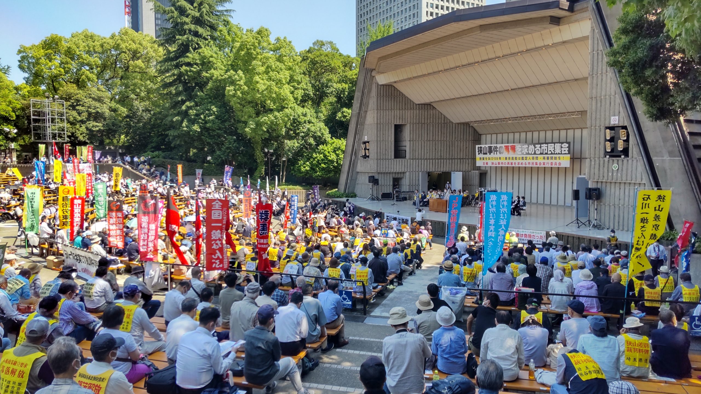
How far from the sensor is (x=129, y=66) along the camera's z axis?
44.7m

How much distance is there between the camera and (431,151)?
30594mm

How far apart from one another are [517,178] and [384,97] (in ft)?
31.6

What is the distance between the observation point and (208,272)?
9273mm

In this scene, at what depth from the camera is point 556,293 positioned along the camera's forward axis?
6824mm

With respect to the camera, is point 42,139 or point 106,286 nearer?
point 106,286

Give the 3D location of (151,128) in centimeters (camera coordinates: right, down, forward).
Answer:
(-1691, -583, 4172)

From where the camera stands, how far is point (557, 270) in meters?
7.67

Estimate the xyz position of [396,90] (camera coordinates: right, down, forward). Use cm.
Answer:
(283, -654, 3009)

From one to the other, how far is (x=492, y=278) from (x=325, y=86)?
33989 mm

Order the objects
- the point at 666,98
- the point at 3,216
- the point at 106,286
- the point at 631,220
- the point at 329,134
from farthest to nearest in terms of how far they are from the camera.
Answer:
the point at 329,134, the point at 3,216, the point at 631,220, the point at 666,98, the point at 106,286

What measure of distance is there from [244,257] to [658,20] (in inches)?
392

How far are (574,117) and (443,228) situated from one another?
10034 mm

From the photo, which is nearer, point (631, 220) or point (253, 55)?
point (631, 220)

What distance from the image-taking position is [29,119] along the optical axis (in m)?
38.3

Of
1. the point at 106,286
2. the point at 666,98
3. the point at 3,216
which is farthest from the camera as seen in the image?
the point at 3,216

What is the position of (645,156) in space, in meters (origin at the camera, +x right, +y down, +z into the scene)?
(9.11, -1.24, 15.16)

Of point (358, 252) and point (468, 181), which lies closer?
point (358, 252)

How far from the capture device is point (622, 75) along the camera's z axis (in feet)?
34.7

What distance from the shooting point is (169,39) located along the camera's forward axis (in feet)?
122

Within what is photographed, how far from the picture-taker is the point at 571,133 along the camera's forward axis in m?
26.7

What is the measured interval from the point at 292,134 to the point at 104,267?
95.1 ft

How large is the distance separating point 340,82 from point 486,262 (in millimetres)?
34435
